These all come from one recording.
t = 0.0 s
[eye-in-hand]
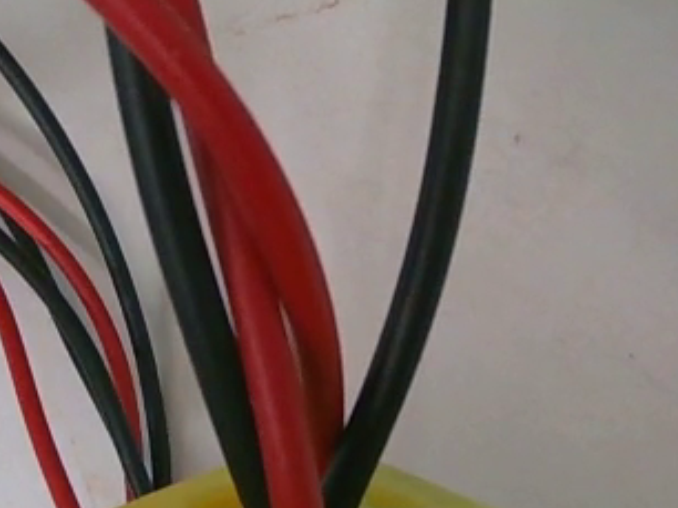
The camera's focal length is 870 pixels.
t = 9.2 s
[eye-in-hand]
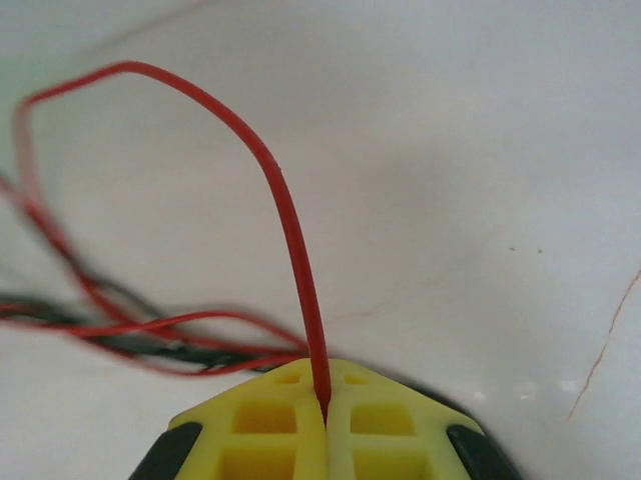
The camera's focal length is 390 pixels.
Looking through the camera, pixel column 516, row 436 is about 15.8 centimetres away.
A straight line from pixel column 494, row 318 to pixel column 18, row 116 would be 23.6 centimetres long.
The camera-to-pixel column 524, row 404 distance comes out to 15.5 centimetres.
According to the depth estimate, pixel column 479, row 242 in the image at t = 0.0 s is 15.0 centimetres from the camera.
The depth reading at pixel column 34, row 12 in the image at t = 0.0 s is 17.0 centimetres.
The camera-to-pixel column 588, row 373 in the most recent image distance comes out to 14.8 centimetres.
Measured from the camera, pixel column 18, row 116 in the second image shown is 19.0 centimetres away.
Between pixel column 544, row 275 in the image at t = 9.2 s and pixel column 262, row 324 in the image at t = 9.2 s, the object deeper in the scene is pixel column 262, row 324 in the image at t = 9.2 s.
